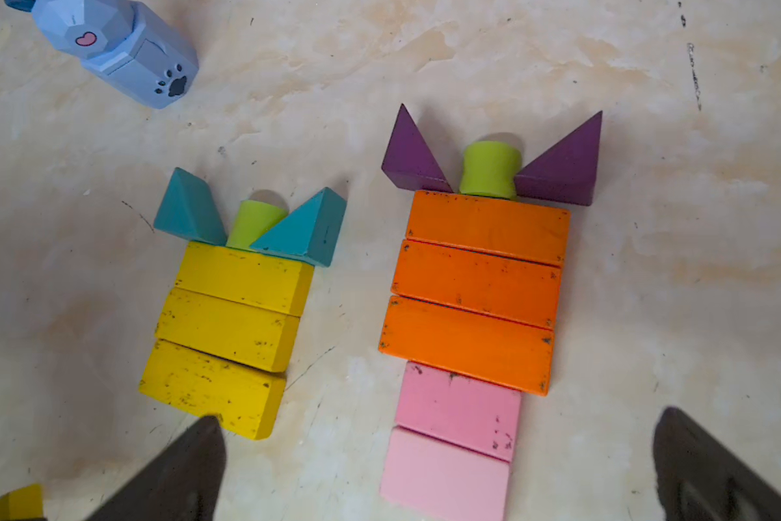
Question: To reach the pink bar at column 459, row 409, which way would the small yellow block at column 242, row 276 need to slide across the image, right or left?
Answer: Right.

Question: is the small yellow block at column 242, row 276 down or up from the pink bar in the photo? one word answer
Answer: Up.

